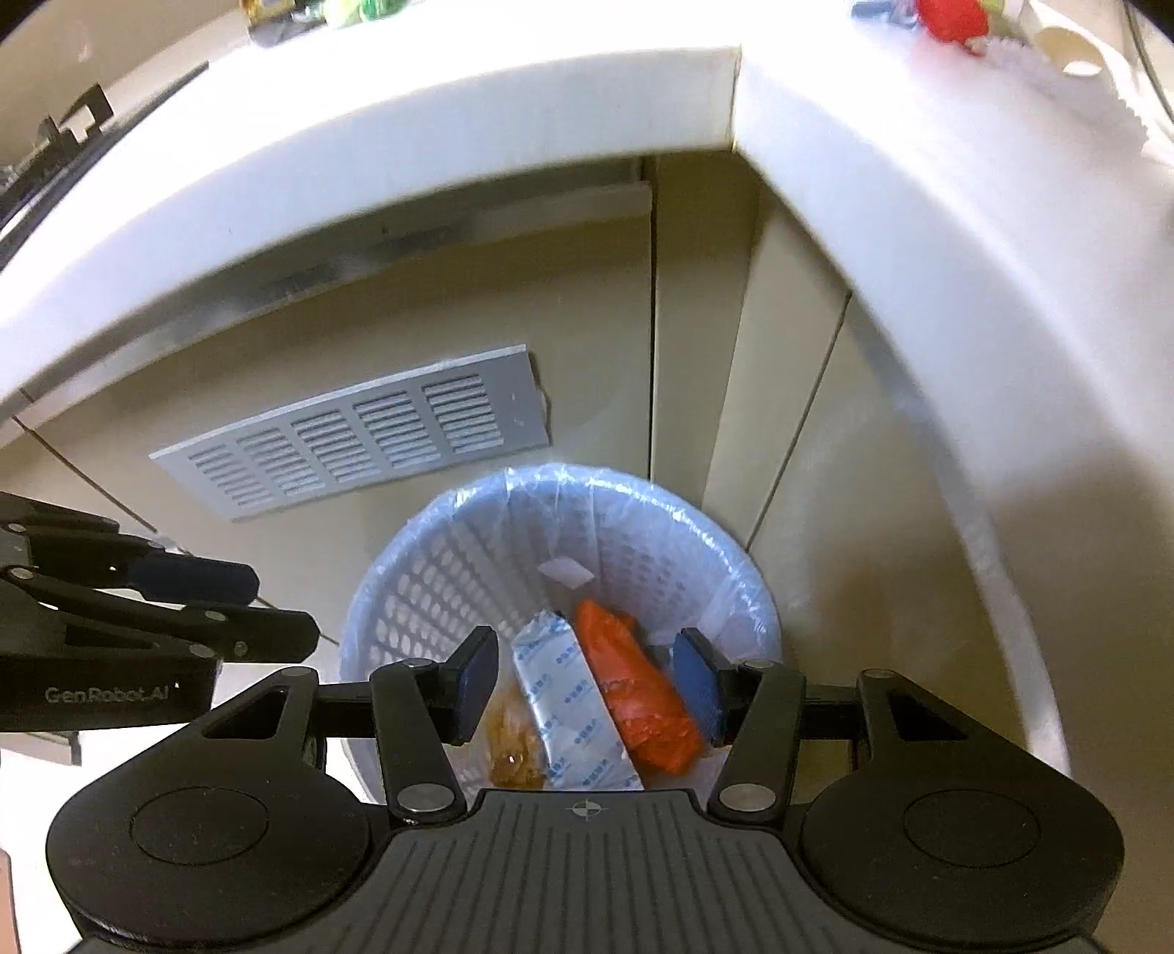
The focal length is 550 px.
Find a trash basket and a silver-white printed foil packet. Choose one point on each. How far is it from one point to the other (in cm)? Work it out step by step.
Trash basket: at (456, 529), depth ≈ 33.2 cm
Silver-white printed foil packet: at (560, 704), depth ≈ 34.4 cm
Offset across the image ≈ 13.3 cm
Depth offset = 34.4 − 33.2 = 1.2 cm
Total distance = √(offset across the image² + depth offset²) = √(13.3² + 1.2²) = 13.4 cm
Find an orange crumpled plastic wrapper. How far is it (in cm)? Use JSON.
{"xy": [634, 704], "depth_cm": 34.3}
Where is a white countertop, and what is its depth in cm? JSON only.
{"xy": [880, 183], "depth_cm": 8.1}
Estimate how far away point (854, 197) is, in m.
0.09
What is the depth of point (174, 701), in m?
0.10
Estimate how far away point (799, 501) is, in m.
0.23
